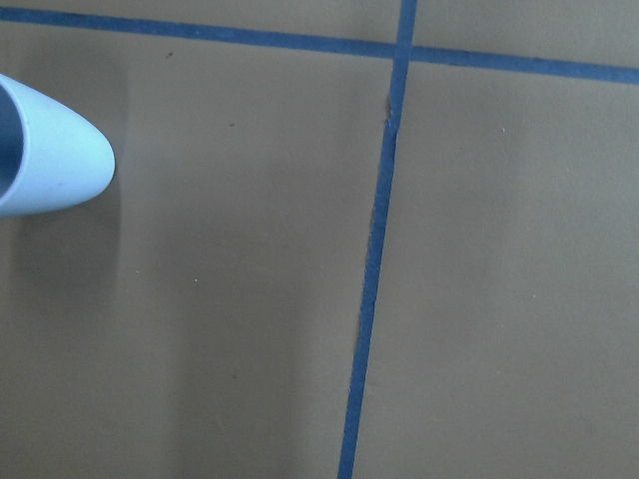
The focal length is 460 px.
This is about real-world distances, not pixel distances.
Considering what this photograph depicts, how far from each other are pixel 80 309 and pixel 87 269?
30 mm

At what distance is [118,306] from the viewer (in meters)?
0.333

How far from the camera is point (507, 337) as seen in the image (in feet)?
1.028

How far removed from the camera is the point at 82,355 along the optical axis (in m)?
0.337

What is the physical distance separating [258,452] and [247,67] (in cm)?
27.2

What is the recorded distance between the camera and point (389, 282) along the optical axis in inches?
12.48

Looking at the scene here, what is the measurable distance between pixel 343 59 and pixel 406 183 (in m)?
0.093

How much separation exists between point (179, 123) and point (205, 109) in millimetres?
21

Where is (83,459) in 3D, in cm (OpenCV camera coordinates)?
(-17.7, 16.5, 34.2)

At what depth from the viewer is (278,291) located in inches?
12.74

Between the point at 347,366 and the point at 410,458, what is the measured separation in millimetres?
78

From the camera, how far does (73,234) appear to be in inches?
13.08

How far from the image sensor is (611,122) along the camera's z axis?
300 millimetres

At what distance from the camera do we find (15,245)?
33.6 centimetres

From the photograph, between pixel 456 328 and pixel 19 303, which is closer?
pixel 456 328

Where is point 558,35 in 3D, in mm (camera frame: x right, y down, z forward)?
(154, -132, 299)

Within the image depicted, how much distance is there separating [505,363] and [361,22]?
0.250m

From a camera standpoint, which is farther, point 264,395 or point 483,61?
point 264,395

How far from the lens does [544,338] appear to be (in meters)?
0.311

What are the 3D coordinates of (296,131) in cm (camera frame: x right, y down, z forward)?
(-1.7, -7.3, 31.6)

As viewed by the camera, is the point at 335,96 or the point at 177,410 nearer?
the point at 335,96
